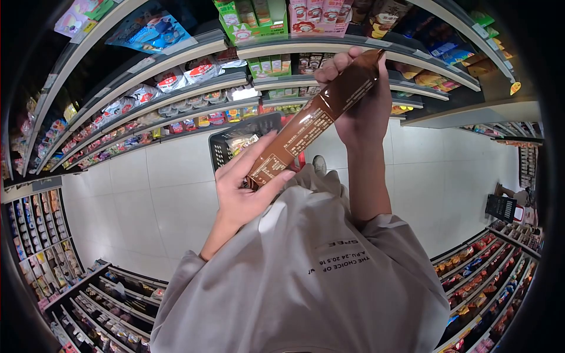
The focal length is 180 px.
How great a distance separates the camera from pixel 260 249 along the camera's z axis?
284 millimetres

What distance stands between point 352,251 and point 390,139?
1467 millimetres

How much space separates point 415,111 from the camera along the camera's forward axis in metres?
1.009

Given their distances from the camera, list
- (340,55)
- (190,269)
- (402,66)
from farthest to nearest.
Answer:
(402,66)
(190,269)
(340,55)

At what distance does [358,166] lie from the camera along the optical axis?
0.240 metres

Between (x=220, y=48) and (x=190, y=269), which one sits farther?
(x=220, y=48)

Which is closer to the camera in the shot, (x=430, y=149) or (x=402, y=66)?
(x=402, y=66)

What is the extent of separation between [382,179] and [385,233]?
0.101 m

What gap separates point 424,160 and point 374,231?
1.786 metres

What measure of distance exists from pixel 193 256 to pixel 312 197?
0.918 feet

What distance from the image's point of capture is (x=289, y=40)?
1.339ft

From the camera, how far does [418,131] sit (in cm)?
130.8

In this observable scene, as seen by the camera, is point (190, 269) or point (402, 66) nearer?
point (190, 269)

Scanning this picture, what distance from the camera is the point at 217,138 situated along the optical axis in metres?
1.026

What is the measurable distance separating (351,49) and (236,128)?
3.067 ft

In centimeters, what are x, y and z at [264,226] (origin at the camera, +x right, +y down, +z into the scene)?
(-1.6, 7.3, 32.8)

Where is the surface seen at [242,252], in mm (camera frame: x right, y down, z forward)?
(-50, 108, 281)

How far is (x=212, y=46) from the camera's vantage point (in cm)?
35.6

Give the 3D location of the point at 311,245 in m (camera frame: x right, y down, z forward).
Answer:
(0.057, 0.090, 0.261)

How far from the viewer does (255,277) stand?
0.229 meters

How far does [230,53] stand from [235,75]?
3.83 inches

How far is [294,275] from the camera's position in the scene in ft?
0.745

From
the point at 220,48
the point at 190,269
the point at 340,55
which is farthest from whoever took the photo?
the point at 220,48
